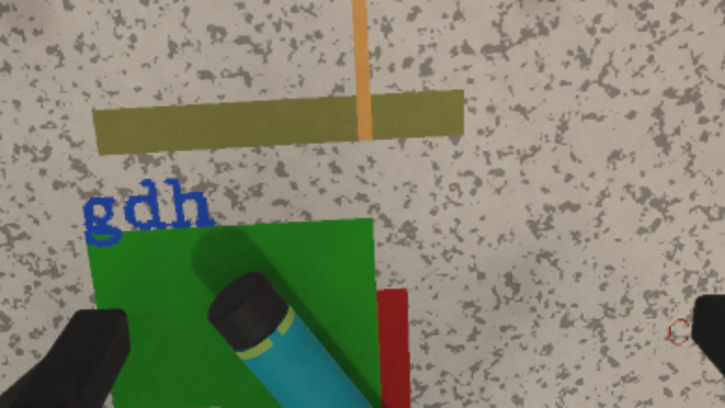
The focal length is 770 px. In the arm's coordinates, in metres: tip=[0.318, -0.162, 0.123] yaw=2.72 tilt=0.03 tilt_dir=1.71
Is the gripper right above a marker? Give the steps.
Marker: pixel (312, 386)
Where the gripper would land: (386, 203)
Error right in the picture: about -0.019 m
Error up in the picture: about -0.040 m
Picture right, in the arm's axes = (cos(yaw), sin(yaw)) = (cos(2.72), sin(2.72)) = (-0.912, 0.409)
Picture up, in the arm's axes = (-sin(yaw), cos(yaw)) = (-0.409, -0.912)
Move = error right * picture right + error up * picture up = -0.019 * (-0.912, 0.409) + (-0.040) * (-0.409, -0.912) = (0.034, 0.029) m
Goal = tip + move = (0.318, -0.162) + (0.034, 0.029) = (0.352, -0.133) m
Length of the move = sqrt(0.034^2 + 0.029^2) = 0.045 m
Lined up (within 0.02 m)? 0.045 >= 0.02, so no
